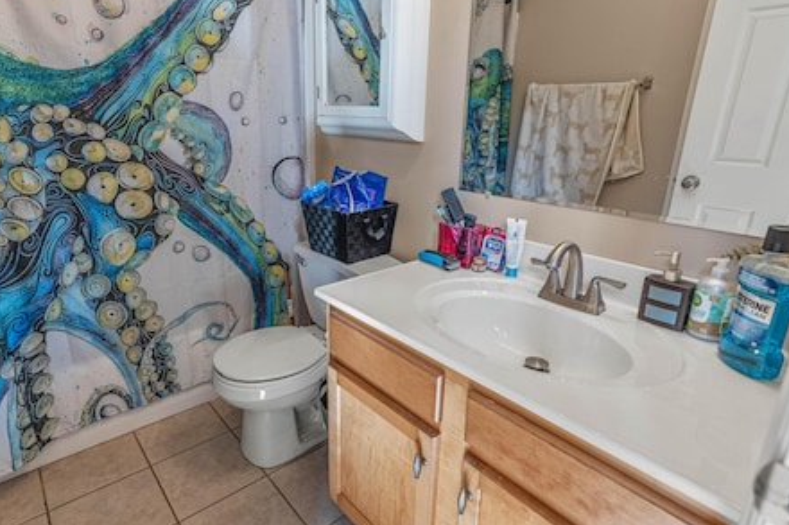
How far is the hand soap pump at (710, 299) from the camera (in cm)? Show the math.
Edges: (720, 257), (703, 339)
True span ≈ 16.5 cm
Apparent span = √((720 − 703)² + (339 − 257)²) = 84 px
Focal length ≈ 470 px
Depth = focal length × true span / apparent span = 470 × 16.5 / 84 = 92.3 cm
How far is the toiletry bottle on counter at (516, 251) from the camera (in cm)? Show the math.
Edges: (517, 217), (513, 278)
True span ≈ 15.8 cm
Apparent span = √((517 − 513)² + (278 − 217)²) = 61 px
Depth = focal length × true span / apparent span = 470 × 15.8 / 61 = 121.7 cm
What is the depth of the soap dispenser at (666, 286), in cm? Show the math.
Edges: (676, 251), (659, 326)
True span ≈ 16.1 cm
Apparent span = √((676 − 659)² + (326 − 251)²) = 77 px
Depth = focal length × true span / apparent span = 470 × 16.1 / 77 = 98.3 cm
